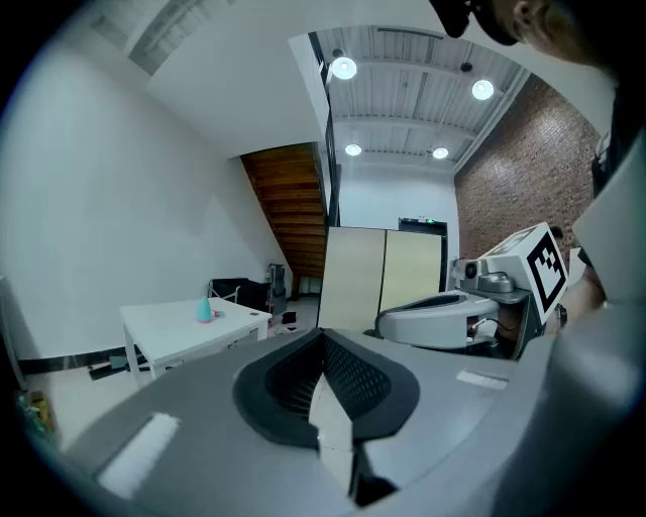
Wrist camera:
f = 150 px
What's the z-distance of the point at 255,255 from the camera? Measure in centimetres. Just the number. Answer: 264.8
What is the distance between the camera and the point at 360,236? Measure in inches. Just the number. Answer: 85.5
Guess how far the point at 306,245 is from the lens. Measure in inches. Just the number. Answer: 130.8
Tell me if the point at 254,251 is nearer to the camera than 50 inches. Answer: nope
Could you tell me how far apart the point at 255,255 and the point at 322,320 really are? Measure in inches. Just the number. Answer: 63.7
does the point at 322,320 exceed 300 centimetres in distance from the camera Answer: nope
